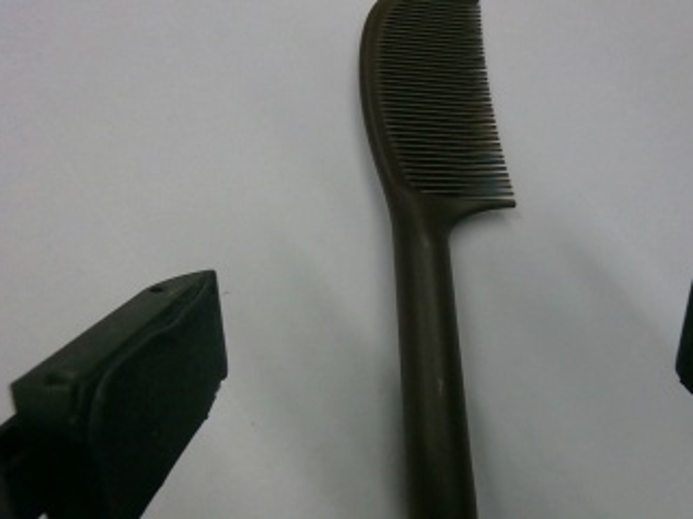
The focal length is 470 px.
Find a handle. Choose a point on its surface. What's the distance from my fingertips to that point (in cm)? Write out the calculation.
Where the fingertips would meet: pixel (447, 286), depth ≈ 11.2 cm
Handle: pixel (440, 487), depth ≈ 13.2 cm
Ahead = object depth − fingertip depth = 13.2 − 11.2 = 2.0 cm
Right of the fingertips ≈ 0.0 cm
Down from the fingertips ≈ 5.8 cm
Distance = √(ahead² + right² + down²) = √(2.0² + 0.0² + 5.8²) = 6.1 cm
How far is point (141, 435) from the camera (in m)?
0.06
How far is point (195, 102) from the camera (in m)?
0.18
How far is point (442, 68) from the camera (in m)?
0.18
